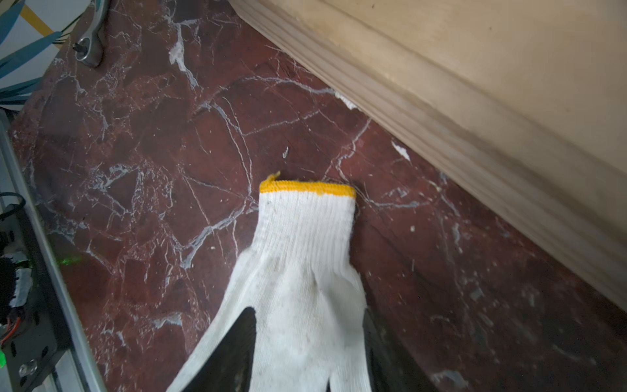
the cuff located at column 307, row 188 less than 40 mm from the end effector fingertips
nope
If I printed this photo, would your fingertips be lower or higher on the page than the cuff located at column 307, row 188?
lower
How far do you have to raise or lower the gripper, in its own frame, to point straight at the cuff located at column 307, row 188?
23 mm up
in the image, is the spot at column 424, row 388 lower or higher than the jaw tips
lower
